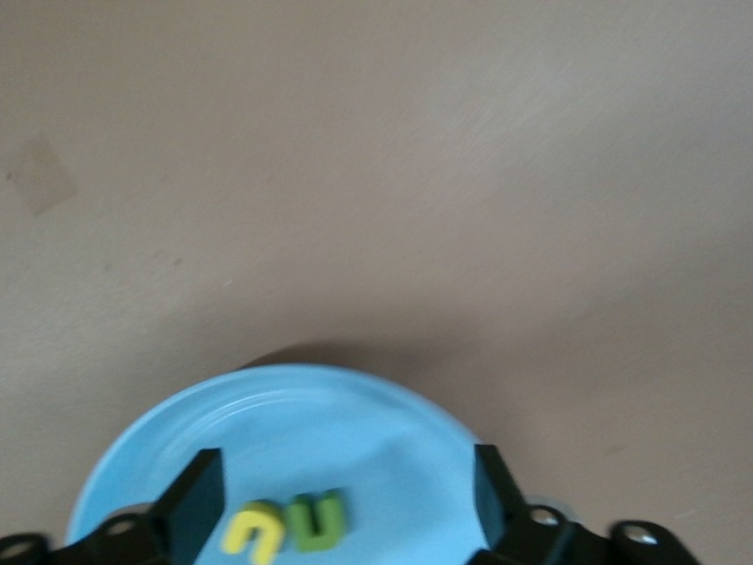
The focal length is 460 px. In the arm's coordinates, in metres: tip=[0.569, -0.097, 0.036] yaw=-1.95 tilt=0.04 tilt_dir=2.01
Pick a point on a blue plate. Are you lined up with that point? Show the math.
Blue plate: at (353, 436)
Spot straight below the gripper: (359, 417)
Offset right in the picture: about -0.003 m
Offset up in the picture: about -0.009 m
Picture right, in the arm's axes = (cos(yaw), sin(yaw)) = (cos(-1.95), sin(-1.95)) = (-0.370, -0.929)
Picture up, in the arm's axes = (-sin(yaw), cos(yaw)) = (0.929, -0.370)
Move = offset right * picture right + offset up * picture up = -0.003 * (-0.370, -0.929) + (-0.009) * (0.929, -0.370) = (-0.007, 0.006) m
Target = tip + move = (0.569, -0.097) + (-0.007, 0.006) = (0.562, -0.091) m
Distance to move = sqrt((-0.007)^2 + 0.006^2) = 0.009 m
Lined up (within 0.02 m)? 0.009 < 0.02, so yes
